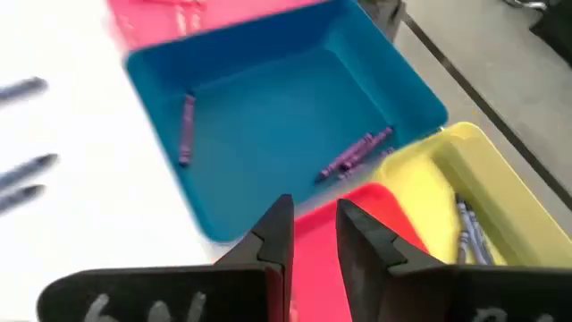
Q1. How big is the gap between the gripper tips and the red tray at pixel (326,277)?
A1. 15.7cm

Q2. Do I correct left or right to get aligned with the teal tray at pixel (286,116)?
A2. left

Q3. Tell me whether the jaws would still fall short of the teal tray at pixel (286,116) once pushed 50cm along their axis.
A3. no

